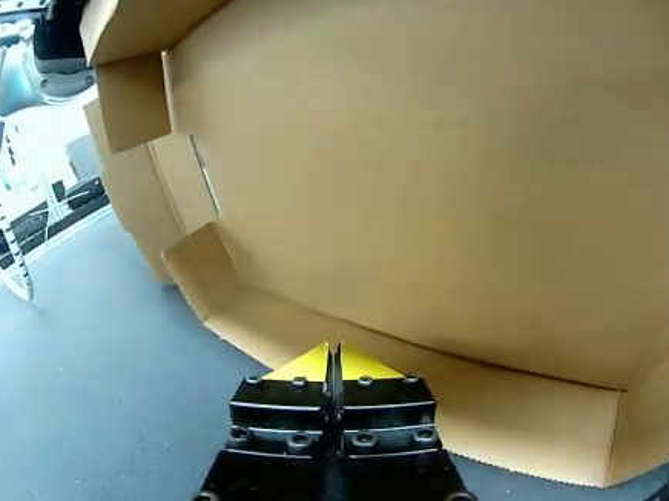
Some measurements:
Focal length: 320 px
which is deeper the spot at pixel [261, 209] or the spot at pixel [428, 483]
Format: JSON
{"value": "spot at pixel [261, 209]"}
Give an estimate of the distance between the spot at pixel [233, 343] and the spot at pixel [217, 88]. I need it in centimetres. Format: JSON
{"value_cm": 11.0}
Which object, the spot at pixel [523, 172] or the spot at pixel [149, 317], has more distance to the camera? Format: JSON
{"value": "spot at pixel [149, 317]"}
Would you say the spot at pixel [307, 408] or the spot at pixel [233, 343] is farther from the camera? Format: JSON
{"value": "spot at pixel [233, 343]"}
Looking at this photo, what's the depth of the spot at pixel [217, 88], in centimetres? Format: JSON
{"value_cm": 10.8}
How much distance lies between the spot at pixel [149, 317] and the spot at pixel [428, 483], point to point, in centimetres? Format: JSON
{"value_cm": 18.0}
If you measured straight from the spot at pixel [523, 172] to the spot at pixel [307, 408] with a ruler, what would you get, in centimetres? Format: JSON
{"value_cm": 7.7}
